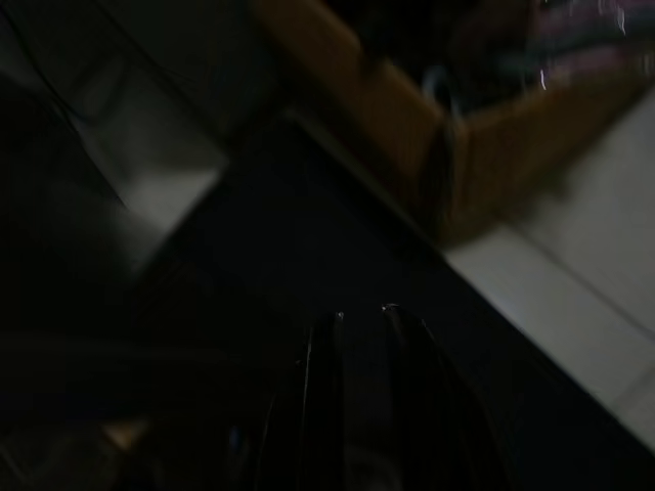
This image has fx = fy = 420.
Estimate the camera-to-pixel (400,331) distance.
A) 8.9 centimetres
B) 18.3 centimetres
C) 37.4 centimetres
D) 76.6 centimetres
A) 8.9 centimetres
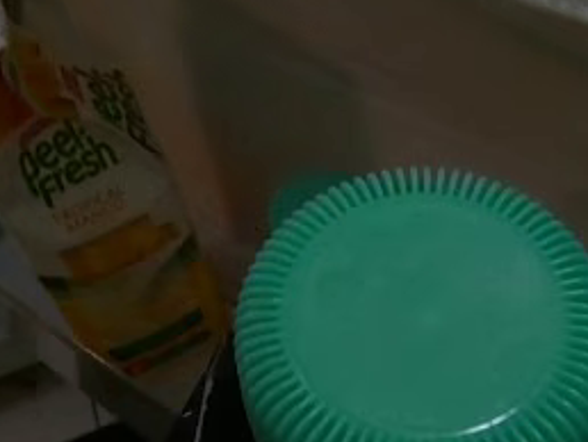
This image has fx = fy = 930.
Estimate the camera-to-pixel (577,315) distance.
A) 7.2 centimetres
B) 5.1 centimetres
A) 7.2 centimetres
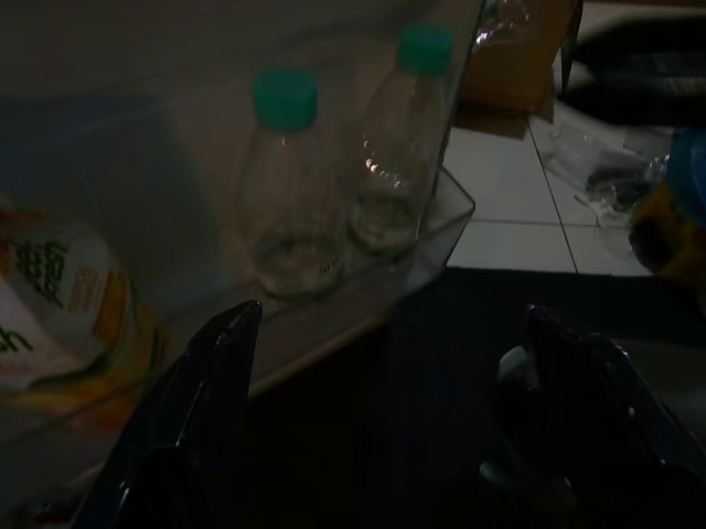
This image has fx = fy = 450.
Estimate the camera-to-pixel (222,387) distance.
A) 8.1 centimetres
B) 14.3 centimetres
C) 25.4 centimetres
A) 8.1 centimetres
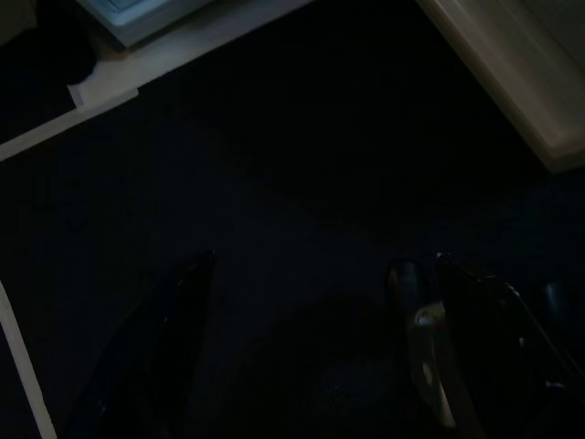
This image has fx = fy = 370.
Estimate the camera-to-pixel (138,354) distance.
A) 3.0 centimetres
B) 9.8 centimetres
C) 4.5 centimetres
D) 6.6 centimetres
D) 6.6 centimetres
